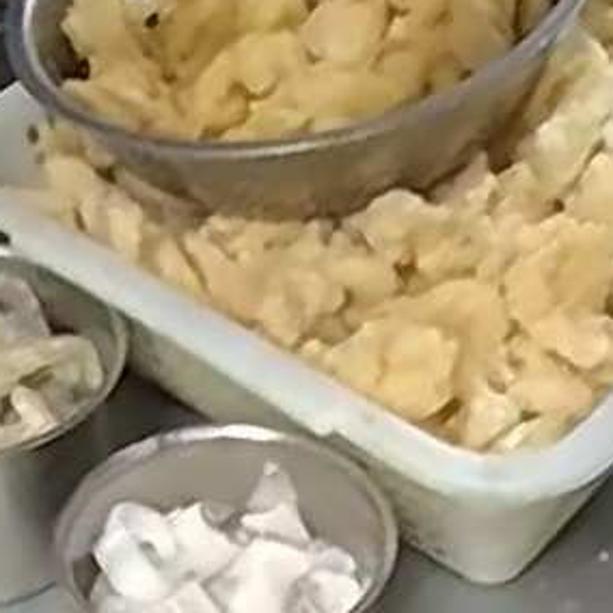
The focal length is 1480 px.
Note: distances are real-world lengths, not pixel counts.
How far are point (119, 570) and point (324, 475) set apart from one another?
8.7 cm

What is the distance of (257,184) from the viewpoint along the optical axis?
1.969ft

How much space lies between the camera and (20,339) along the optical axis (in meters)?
0.638

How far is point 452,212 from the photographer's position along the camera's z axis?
23.72 inches

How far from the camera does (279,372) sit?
534 millimetres

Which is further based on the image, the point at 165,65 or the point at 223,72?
the point at 165,65

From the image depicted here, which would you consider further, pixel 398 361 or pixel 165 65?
pixel 165 65

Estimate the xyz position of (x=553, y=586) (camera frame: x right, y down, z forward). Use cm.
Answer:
(10.2, 11.6, 62.0)

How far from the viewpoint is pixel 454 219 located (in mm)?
604

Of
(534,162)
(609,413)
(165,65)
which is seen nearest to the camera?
(609,413)

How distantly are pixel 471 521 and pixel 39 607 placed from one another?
18.9cm

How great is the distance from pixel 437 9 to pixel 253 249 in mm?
124

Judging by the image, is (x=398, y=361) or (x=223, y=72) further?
(x=223, y=72)

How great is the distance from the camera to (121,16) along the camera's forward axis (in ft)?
2.199

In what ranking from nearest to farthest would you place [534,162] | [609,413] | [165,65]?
1. [609,413]
2. [534,162]
3. [165,65]

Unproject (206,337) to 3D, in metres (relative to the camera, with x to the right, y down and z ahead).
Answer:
(-0.038, 0.012, 0.554)

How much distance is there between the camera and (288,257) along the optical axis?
62.5 cm

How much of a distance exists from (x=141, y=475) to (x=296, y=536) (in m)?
0.065

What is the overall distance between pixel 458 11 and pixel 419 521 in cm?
20.7

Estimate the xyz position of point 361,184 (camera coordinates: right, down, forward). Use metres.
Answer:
(0.022, -0.049, 0.597)

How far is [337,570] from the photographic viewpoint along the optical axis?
1.885ft

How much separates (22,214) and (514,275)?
22.2 centimetres

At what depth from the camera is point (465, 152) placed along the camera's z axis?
2.022 ft
